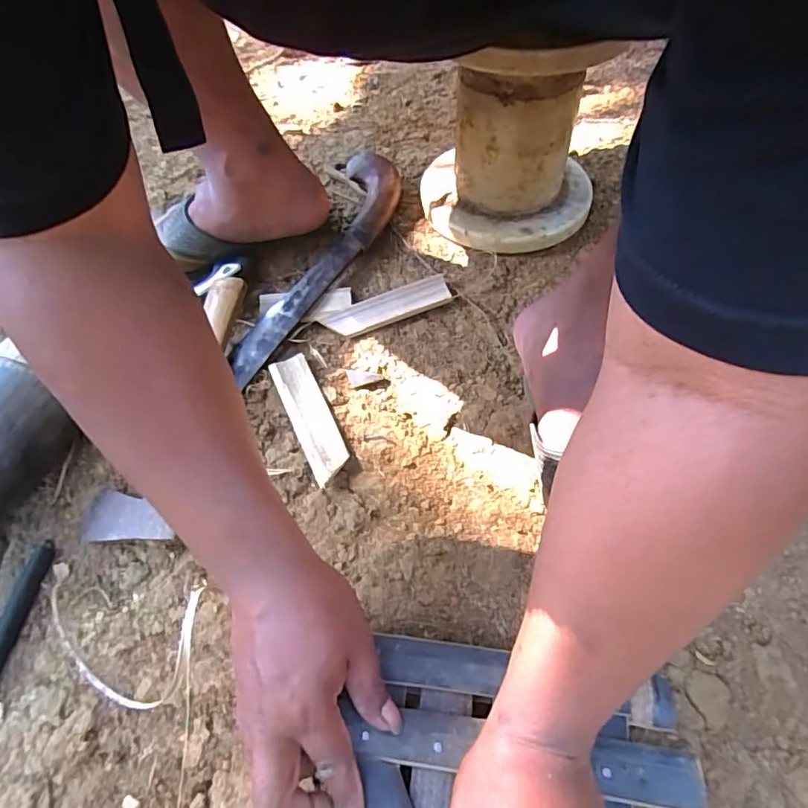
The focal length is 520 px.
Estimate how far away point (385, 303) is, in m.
0.542
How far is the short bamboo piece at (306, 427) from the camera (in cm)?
48.8
